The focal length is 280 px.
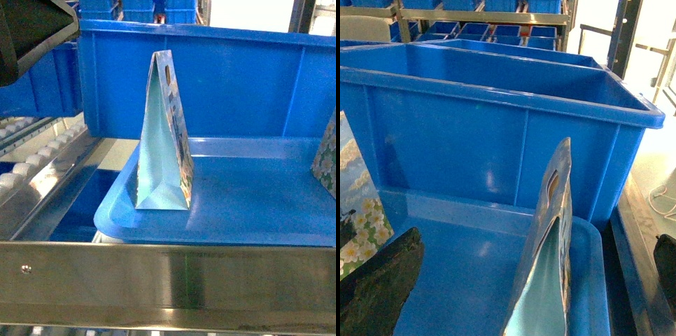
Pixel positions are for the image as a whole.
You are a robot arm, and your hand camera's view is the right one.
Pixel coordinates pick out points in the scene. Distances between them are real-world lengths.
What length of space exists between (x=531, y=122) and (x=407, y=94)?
146 mm

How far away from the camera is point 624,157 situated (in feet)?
1.05

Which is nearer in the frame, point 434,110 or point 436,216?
point 434,110

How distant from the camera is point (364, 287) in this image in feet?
0.23

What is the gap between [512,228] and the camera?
359mm

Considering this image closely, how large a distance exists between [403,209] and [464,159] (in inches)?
4.60

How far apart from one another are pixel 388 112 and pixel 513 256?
227 mm

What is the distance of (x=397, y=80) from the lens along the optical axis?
310 mm

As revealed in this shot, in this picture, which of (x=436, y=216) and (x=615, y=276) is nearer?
(x=615, y=276)

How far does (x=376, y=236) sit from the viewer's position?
0.32 m

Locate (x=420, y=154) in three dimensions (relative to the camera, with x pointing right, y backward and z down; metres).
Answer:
(-0.112, -0.361, -0.017)

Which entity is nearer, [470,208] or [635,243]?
[635,243]

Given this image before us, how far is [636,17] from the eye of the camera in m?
0.70

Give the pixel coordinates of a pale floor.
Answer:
(662,182)

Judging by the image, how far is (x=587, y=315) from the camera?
0.806 ft

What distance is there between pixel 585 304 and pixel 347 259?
0.24m

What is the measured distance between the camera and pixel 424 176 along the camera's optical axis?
37.7 centimetres

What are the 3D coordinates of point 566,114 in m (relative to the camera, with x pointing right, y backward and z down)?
(0.063, -0.301, -0.057)
